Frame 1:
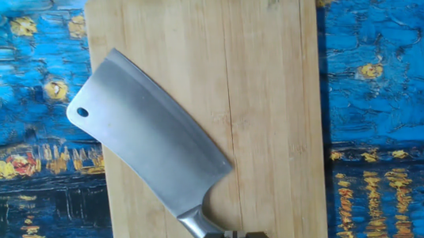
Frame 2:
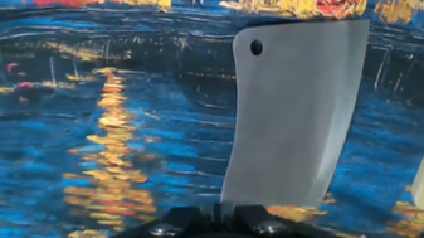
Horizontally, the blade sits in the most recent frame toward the right.
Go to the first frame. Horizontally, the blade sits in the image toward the left.
